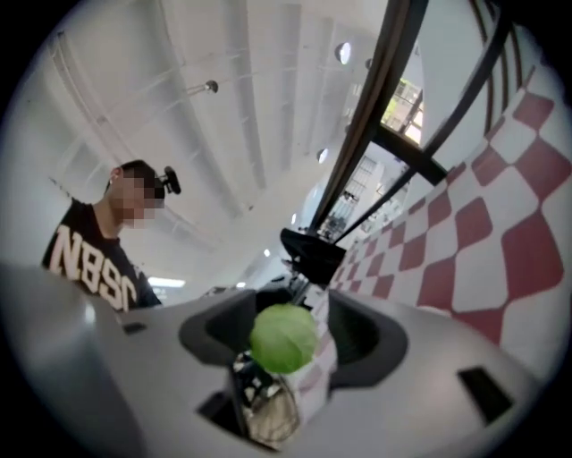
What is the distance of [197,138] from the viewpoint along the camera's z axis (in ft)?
6.751

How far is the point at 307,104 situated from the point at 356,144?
17.717 ft

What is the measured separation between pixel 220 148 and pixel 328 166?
498.6 centimetres

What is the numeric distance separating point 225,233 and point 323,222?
4534 mm

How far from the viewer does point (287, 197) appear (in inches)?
209.06

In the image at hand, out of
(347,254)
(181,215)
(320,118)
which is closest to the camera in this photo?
(347,254)

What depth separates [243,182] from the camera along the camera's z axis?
419.4 cm

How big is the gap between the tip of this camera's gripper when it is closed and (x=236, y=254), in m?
4.871

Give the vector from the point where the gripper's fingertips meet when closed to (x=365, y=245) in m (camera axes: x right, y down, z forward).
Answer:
(0.330, 0.032, 0.418)

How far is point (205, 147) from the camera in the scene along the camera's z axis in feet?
7.332

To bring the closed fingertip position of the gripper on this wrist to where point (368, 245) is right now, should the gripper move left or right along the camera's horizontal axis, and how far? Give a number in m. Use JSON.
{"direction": "right", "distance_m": 0.324}

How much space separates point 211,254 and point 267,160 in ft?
12.771

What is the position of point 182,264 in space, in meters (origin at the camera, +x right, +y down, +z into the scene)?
(-3.173, 1.145, 3.284)

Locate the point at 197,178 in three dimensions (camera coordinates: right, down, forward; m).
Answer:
(-2.104, -1.070, 2.602)

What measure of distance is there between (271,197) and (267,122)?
2659mm

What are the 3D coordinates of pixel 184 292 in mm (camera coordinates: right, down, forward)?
(-3586, 2290, 3605)

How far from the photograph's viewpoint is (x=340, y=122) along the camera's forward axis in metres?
5.564

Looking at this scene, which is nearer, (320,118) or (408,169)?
(408,169)

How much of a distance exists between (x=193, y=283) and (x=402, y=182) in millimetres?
5545

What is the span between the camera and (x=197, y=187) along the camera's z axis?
8.909ft

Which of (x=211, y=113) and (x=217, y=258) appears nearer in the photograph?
(x=211, y=113)

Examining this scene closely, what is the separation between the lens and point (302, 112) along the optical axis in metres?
3.949

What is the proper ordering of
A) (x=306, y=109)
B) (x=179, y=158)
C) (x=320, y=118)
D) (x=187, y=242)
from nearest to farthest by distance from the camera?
(x=179, y=158)
(x=187, y=242)
(x=306, y=109)
(x=320, y=118)

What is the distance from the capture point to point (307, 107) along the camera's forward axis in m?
3.975

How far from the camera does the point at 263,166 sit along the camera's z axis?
4.351 metres

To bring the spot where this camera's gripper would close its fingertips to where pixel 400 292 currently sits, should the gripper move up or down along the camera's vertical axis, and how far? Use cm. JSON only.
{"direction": "down", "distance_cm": 7.8}

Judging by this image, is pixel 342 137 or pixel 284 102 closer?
pixel 284 102
